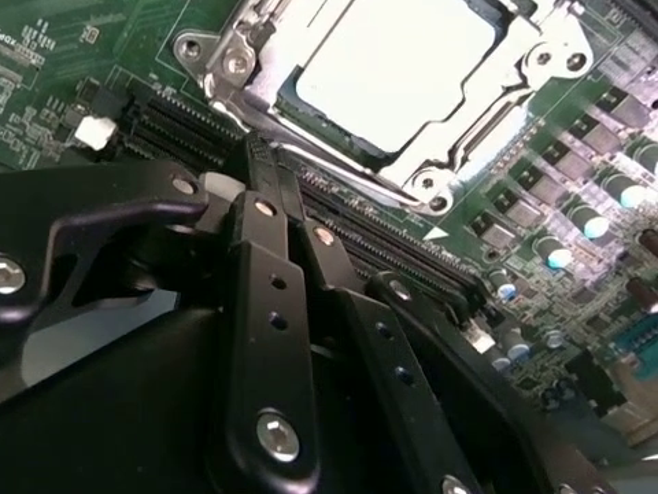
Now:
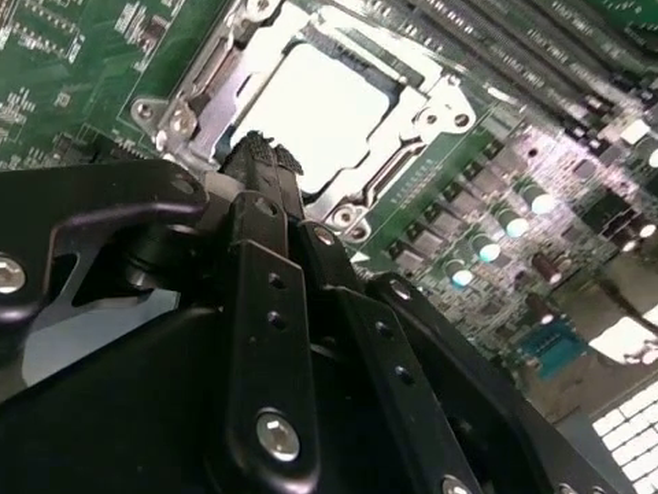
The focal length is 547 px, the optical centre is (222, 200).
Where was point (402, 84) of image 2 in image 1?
[512, 13]
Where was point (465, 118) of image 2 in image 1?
[580, 59]
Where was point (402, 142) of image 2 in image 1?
[503, 88]
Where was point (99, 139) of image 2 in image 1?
[133, 85]
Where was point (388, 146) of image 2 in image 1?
[487, 93]
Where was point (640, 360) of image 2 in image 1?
out of view
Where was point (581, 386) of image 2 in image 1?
out of view
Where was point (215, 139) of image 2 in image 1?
[278, 83]
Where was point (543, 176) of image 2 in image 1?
out of view
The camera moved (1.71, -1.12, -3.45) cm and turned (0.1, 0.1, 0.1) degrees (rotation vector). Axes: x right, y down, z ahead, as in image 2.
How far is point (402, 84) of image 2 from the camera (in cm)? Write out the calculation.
Match in image 1: (512, 13)
Lens distortion: small
With the camera's turn undone = (512, 13) rotated by (-0.1, -0.1, -0.1) degrees = (510, 14)
Shift in x = 510 - 402 = 108 px
Pixels from centre = 510 - 222 = 288 px
Depth = (focal length × move right - pixels from centre × move ahead) / shift = (547 × 1.71 - 288 × (-3.45)) / 108 = (935.37 - (-993.6)) / 108 = 1928.97 / 108 = 17.9 cm
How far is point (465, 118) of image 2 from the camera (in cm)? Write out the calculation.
Match in image 1: (580, 59)
Lens distortion: small
With the camera's turn undone = (580, 59) rotated by (-0.1, -0.1, -0.1) degrees = (578, 60)
Shift in x = 578 - 465 = 113 px
Pixels from centre = 578 - 222 = 356 px
Depth = (focal length × move right - pixels from centre × move ahead) / shift = (547 × 1.71 - 356 × (-3.45)) / 113 = (935.37 - (-1228.2)) / 113 = 2163.57 / 113 = 19.1 cm
